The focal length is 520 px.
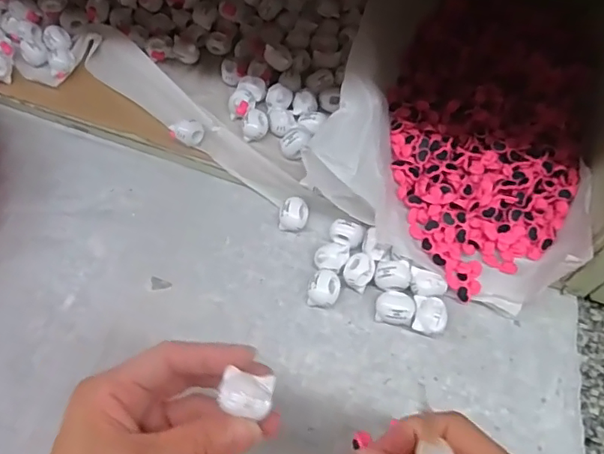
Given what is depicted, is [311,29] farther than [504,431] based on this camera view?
Yes

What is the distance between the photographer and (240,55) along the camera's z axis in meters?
0.465

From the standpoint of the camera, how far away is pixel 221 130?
16.12 inches

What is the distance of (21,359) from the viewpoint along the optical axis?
33.8 centimetres

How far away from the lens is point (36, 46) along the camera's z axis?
1.449 feet

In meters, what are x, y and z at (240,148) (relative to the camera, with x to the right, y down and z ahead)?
(-0.049, -0.063, 0.408)

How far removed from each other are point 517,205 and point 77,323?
1.065ft

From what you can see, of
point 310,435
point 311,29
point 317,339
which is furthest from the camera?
point 311,29

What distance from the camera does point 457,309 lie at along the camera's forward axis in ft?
1.273

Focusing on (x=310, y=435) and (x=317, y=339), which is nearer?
(x=310, y=435)

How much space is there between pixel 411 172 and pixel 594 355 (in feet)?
0.574

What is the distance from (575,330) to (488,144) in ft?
0.483

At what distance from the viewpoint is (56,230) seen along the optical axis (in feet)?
1.278

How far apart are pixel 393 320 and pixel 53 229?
26.2 centimetres

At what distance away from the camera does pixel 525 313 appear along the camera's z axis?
0.388 metres

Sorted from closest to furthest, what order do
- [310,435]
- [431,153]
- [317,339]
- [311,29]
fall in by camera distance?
1. [310,435]
2. [317,339]
3. [431,153]
4. [311,29]

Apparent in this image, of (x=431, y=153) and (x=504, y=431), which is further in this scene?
(x=431, y=153)

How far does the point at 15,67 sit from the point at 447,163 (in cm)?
37.9

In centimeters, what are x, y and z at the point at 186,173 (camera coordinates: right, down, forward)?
(-9.6, -4.4, 42.4)

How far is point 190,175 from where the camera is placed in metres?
0.424

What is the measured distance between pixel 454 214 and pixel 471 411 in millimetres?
133

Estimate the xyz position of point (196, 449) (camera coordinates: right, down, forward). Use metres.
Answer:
(-0.046, 0.096, 0.230)

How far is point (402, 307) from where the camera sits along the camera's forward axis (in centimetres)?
36.4
